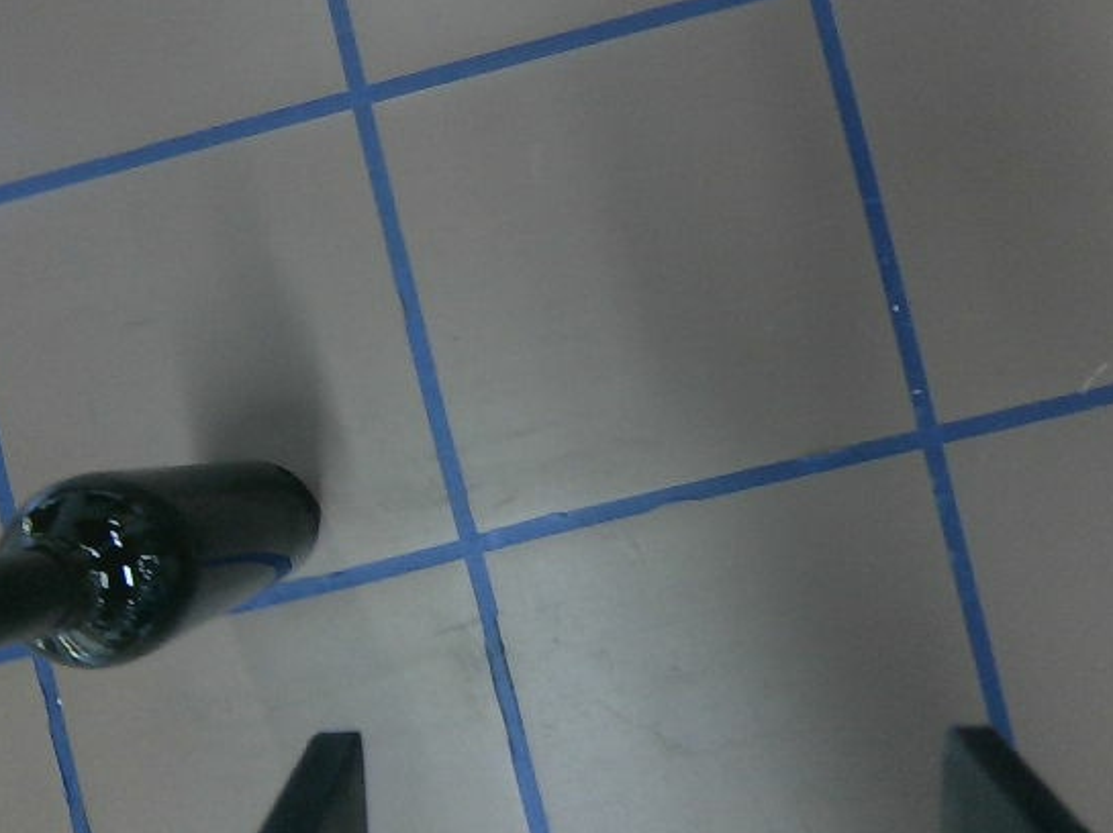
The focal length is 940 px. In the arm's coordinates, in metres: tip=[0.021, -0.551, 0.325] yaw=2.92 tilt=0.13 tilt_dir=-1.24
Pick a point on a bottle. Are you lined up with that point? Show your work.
Bottle: pixel (115, 560)
Going straight down, the gripper lands at: (643, 528)
Error right in the image ≈ -0.184 m
Error up in the image ≈ 0.008 m (measured parallel to the ground, though from here the point appears below the landing spot)
Image right, in the arm's axes = (cos(yaw), sin(yaw)) = (cos(2.92), sin(2.92)) = (-0.976, 0.220)
Image up, in the arm's axes = (-sin(yaw), cos(yaw)) = (-0.220, -0.976)
Move = error right * image right + error up * image up = -0.184 * (-0.976, 0.220) + 0.008 * (-0.220, -0.976) = (0.178, -0.048) m
New position = tip + move = (0.021, -0.551) + (0.178, -0.048) = (0.199, -0.599) m
Distance to move = sqrt(0.178^2 + (-0.048)^2) = 0.184 m
Lined up (within 0.02 m)? 0.184 >= 0.02, so no
